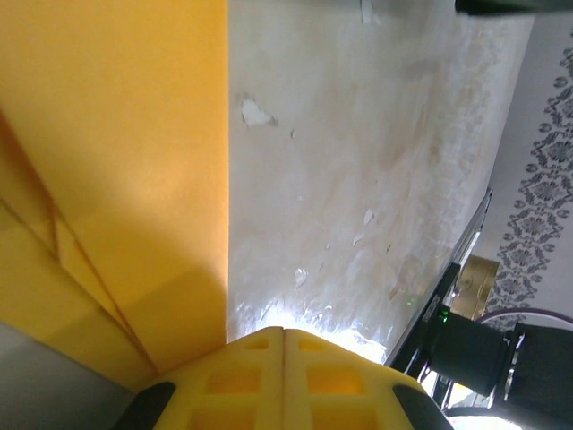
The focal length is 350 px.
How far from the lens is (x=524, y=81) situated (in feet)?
1.54

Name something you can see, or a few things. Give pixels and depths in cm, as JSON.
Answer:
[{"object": "paper", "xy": [117, 161], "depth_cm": 4.9}]

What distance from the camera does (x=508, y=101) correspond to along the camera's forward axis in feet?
1.36

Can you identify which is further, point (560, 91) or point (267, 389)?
point (560, 91)

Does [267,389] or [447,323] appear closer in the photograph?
[267,389]

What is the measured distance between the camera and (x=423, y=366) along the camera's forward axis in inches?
12.70

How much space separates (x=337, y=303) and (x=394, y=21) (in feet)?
0.34

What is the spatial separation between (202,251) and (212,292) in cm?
1.1

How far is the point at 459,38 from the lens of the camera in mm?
175

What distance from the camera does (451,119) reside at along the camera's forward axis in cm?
21.0

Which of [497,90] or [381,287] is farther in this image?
[497,90]

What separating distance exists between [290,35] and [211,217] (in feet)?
0.14

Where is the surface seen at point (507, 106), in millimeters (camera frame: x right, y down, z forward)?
(272, -134, 418)

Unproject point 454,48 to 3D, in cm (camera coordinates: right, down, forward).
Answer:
(8.7, -8.4, 17.4)

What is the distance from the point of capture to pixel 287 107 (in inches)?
3.14

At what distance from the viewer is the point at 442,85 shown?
17.4cm

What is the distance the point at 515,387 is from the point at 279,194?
30.0 cm

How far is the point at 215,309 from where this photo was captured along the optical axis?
0.08 m
